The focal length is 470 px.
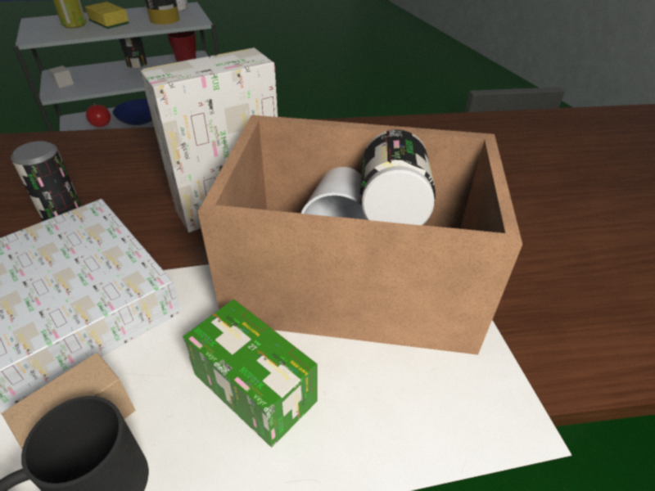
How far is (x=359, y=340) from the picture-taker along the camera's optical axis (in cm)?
54.3

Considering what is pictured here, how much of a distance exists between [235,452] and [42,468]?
0.159 meters

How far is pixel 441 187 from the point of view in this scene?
2.002 feet

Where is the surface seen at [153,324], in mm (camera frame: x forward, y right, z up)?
(549, -204, -93)

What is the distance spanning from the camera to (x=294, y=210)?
2.197 ft

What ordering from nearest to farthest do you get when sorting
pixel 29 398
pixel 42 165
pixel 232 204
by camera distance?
pixel 29 398 → pixel 232 204 → pixel 42 165

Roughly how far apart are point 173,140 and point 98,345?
0.846 ft

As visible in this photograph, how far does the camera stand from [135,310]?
519 millimetres

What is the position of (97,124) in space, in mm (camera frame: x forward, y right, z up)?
(1528, -750, 394)

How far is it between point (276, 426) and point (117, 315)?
214 mm

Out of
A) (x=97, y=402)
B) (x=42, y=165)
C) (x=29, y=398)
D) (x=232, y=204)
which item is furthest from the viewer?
(x=42, y=165)

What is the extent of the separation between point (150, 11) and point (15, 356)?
1.225 m

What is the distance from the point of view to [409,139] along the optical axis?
530mm

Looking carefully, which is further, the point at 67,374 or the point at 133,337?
the point at 133,337

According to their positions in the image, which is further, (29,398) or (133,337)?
(133,337)

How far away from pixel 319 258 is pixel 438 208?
0.785 ft

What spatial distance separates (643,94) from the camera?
2.395 m

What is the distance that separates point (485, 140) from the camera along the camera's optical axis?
1.815 feet

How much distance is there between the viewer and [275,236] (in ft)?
1.485

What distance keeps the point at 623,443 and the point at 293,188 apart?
123.7 cm

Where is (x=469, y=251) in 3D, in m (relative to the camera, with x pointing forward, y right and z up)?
(0.432, 0.131, -0.006)

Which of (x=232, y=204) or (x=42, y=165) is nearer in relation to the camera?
(x=232, y=204)

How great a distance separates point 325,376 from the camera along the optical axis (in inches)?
20.01
